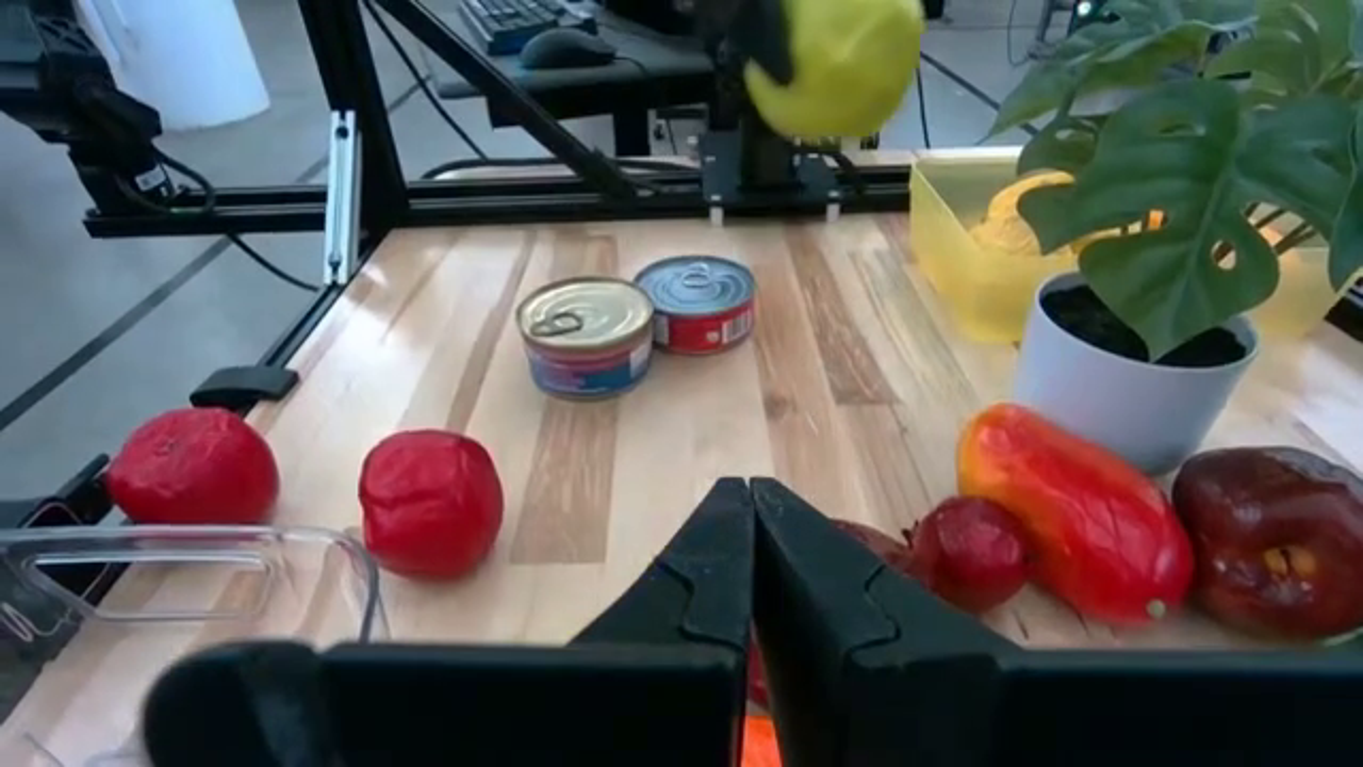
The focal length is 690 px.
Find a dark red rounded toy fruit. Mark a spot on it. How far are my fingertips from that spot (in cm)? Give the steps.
Where the fingertips would meet: pixel (748, 505), depth ≈ 10.9 cm
Dark red rounded toy fruit: pixel (192, 476), depth ≈ 31.1 cm
Ahead = object depth - fingertip depth = 31.1 - 10.9 = 20.2 cm
Right of the fingertips ≈ -23.2 cm
Down from the fingertips ≈ 2.2 cm
Total distance = √(ahead² + right² + down²) = √(20.2² + (-23.2)² + 2.2²) = 30.8 cm
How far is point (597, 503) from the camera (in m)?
0.359
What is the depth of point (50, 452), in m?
1.746
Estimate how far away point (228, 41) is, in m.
3.456
